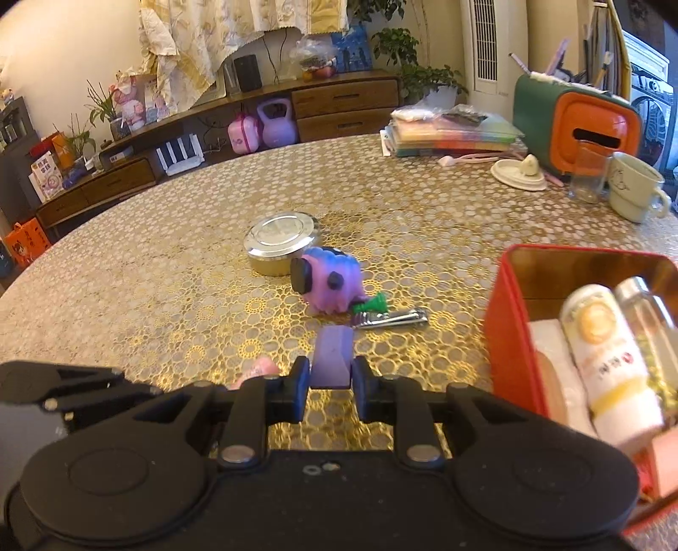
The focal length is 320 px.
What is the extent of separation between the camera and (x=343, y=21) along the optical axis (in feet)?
3.676

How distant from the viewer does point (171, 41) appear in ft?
3.625

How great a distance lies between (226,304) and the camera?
0.896ft

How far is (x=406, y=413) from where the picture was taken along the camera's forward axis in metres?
0.074

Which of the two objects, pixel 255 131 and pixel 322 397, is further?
pixel 255 131

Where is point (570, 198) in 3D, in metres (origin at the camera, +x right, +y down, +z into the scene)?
(0.322, -0.123, 0.325)

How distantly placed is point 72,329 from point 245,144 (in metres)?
1.402

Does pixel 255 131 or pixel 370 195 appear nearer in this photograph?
pixel 370 195

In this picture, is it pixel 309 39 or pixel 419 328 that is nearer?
pixel 419 328

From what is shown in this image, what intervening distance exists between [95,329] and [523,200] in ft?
1.725

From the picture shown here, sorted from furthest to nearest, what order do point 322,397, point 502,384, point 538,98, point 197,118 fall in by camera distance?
point 197,118
point 538,98
point 322,397
point 502,384

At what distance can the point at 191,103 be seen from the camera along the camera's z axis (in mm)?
1419

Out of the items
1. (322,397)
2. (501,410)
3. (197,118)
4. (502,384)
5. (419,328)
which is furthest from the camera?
(197,118)

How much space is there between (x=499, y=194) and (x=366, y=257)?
207mm

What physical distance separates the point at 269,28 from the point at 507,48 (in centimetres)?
118.1

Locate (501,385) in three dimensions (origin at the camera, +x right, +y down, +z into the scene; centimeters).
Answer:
(10.2, 5.8, 16.5)

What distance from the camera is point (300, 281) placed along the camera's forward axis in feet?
0.738

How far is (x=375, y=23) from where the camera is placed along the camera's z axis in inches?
47.19

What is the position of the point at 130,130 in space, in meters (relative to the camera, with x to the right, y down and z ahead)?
(-1.226, -0.960, 1.441)

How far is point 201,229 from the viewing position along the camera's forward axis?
0.381 m

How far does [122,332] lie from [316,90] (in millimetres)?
1401

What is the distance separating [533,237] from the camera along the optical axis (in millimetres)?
279

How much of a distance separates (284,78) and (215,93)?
39.8cm
